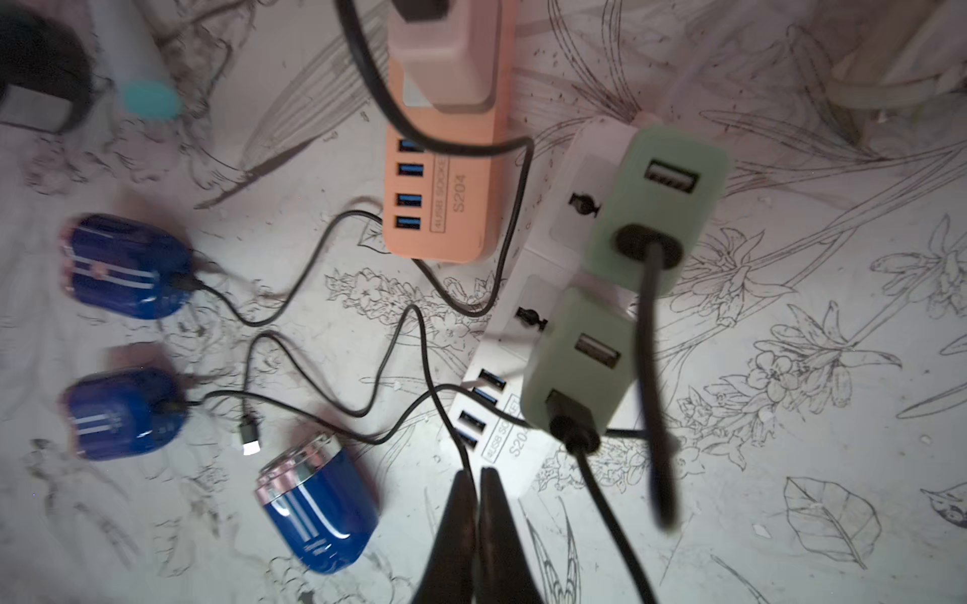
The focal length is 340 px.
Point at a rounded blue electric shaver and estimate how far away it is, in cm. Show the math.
Position in the image: (124, 268)
Opposite edges: (115, 312), (142, 222)
Apparent size = sqrt((142 - 115)^2 + (312 - 222)^2) = 94 px
Actual size: about 5.4 cm
Depth = focal length * actual size / apparent size = 340 * 5.4 / 94 = 19.5 cm
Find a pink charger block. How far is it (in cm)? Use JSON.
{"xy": [444, 64], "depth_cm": 10.3}
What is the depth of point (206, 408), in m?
0.239
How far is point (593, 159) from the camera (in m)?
0.133
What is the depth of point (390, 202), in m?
0.156
